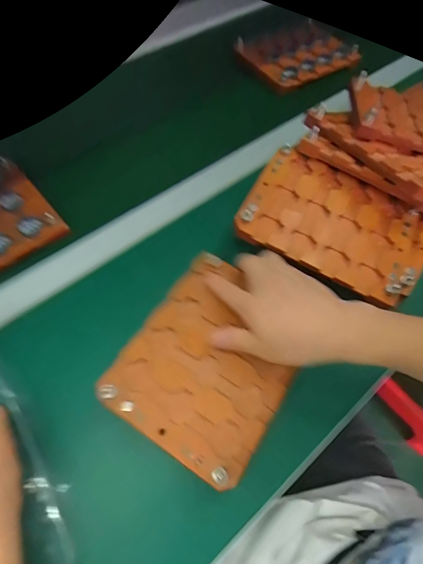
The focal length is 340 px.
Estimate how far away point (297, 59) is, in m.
0.60
